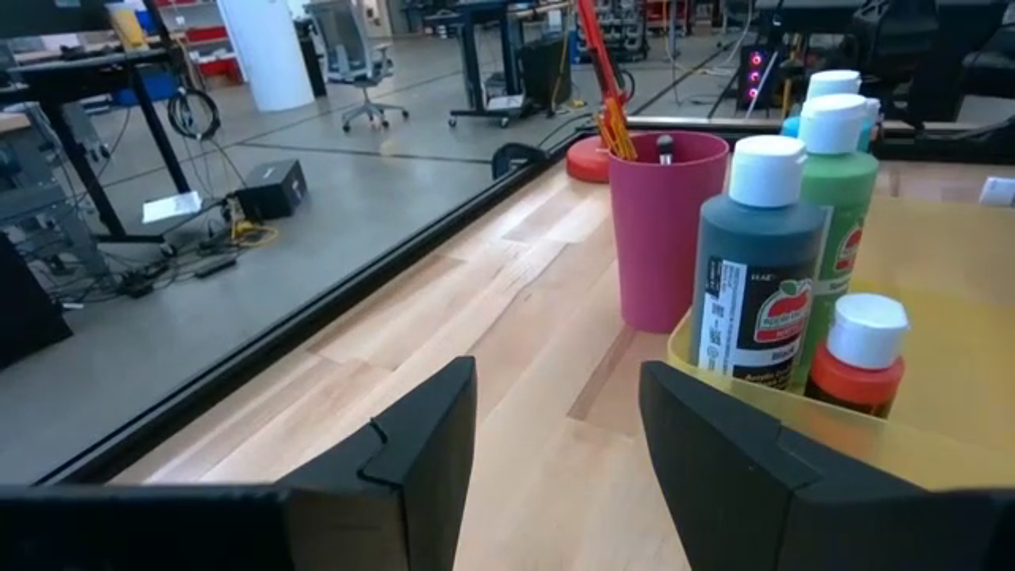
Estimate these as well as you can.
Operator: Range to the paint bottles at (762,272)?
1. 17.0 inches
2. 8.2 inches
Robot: 2. 8.2 inches
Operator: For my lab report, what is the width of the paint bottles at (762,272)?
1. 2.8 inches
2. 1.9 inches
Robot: 2. 1.9 inches
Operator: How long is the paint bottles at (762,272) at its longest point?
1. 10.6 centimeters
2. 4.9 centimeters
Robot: 1. 10.6 centimeters
